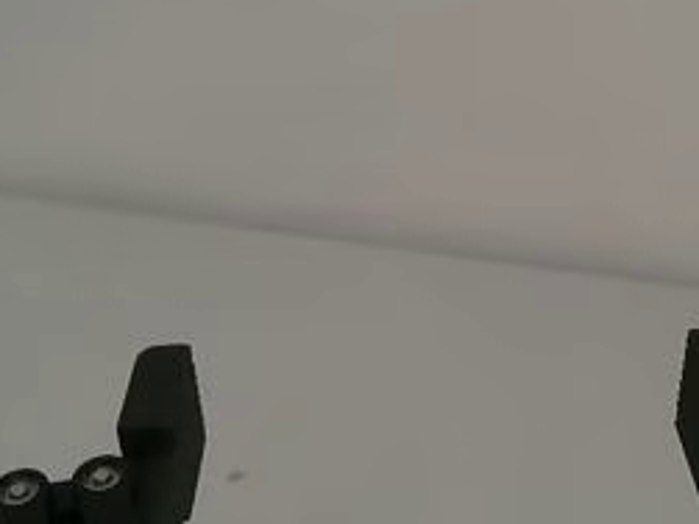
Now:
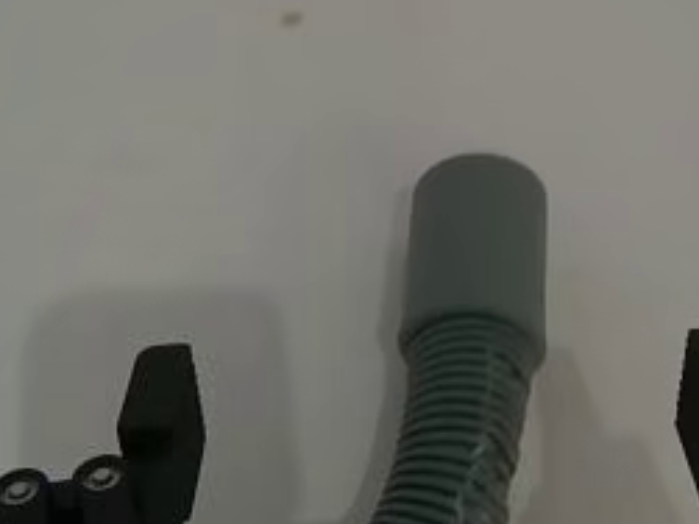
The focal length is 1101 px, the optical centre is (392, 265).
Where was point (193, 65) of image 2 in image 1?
hidden
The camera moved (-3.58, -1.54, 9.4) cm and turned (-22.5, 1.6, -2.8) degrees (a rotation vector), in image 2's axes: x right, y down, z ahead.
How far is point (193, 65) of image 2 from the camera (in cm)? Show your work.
Same point in image 1: hidden, so can't triangulate
Depth ≈ 27.1 cm
